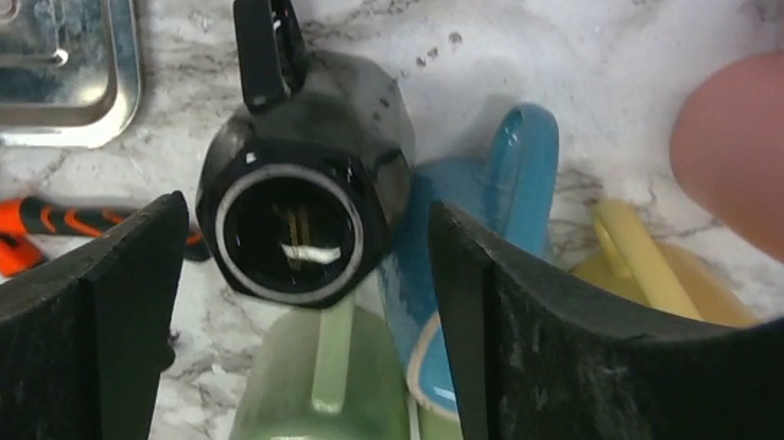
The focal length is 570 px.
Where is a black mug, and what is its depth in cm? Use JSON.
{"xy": [308, 169], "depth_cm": 16.9}
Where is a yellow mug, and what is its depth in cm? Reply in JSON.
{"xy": [647, 271], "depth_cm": 22.1}
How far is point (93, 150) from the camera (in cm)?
30.1
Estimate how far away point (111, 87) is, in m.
0.285
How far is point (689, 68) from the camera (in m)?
0.254
